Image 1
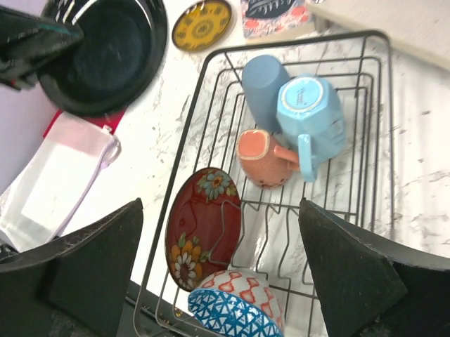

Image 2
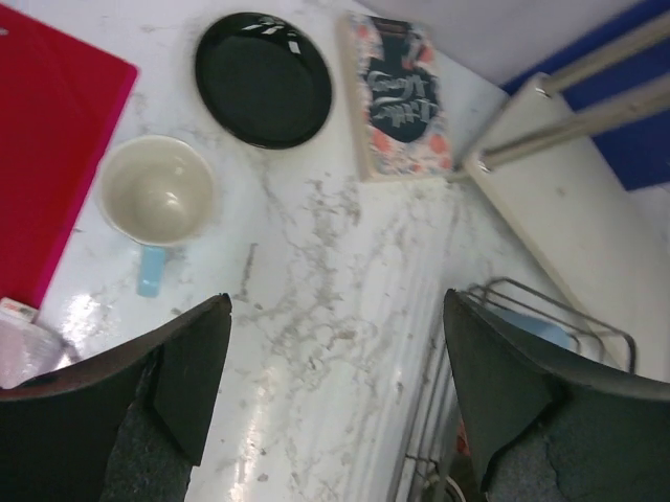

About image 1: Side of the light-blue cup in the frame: right.
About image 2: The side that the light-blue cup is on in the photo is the left.
